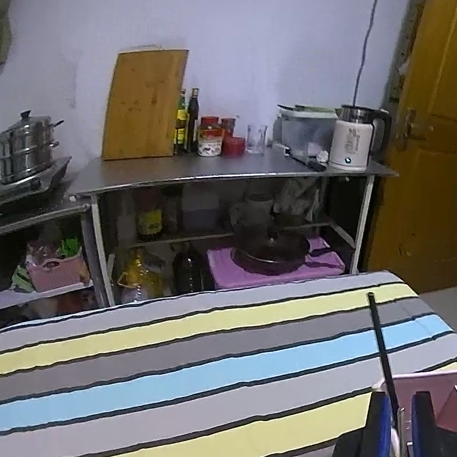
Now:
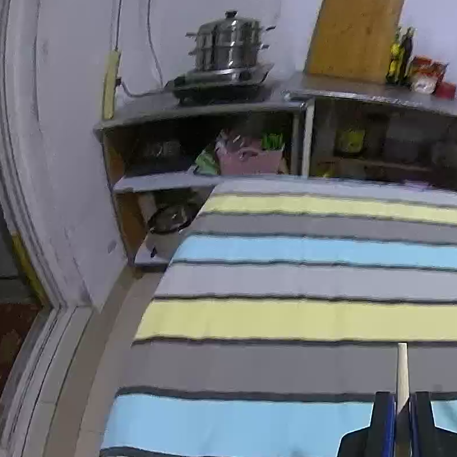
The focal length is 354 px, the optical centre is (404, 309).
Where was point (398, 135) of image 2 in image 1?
[194, 205]
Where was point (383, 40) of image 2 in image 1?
[168, 108]
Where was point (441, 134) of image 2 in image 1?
[242, 191]
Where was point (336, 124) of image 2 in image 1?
[133, 208]
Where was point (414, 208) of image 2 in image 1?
[124, 334]
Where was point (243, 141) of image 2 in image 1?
[46, 251]
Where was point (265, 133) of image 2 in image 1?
[62, 239]
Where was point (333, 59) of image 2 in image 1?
[123, 140]
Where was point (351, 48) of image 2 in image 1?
[139, 123]
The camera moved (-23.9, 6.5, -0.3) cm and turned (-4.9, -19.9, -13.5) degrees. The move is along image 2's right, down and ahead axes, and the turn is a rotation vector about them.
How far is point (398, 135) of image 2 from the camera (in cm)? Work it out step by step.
Match in image 1: (194, 205)
Lens distortion: too large to triangulate
Estimated depth ≈ 133.7 cm
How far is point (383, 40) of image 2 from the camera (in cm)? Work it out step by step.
Match in image 1: (168, 108)
Lens distortion: too large to triangulate
Estimated depth ≈ 107.6 cm
